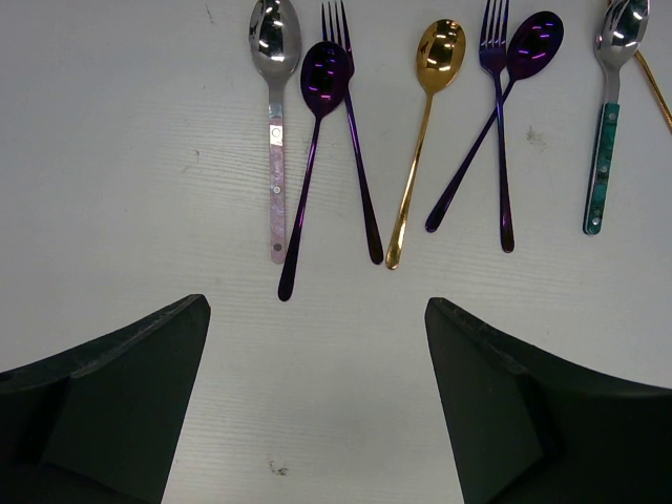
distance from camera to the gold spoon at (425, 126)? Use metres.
0.344 metres
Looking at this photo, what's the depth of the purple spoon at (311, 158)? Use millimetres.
336 millimetres
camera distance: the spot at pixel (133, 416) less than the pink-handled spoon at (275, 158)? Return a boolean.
true
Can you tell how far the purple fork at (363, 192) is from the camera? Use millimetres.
339 millimetres
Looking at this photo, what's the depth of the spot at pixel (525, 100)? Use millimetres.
354 millimetres
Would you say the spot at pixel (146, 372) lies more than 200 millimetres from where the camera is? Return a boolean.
false
